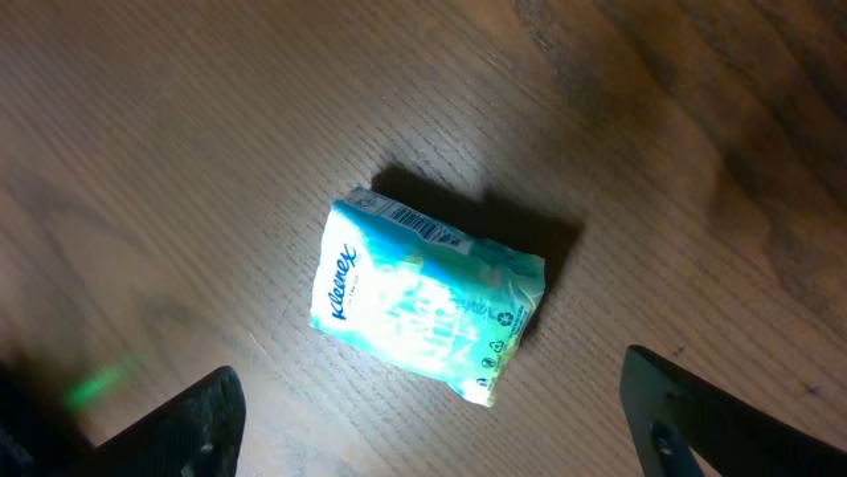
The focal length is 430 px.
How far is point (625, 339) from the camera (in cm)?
15.1
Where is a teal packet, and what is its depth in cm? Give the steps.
Pixel: (428, 292)
Endpoints: (322, 247), (520, 336)
Apparent size = √((520 - 322)² + (336 - 247)²) = 217 px
Physical size ≈ 7.1 cm
Depth = focal length × physical size / apparent size = 430 × 7.1 / 217 = 14.1 cm
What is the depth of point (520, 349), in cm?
16.7
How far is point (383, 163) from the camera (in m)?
0.16
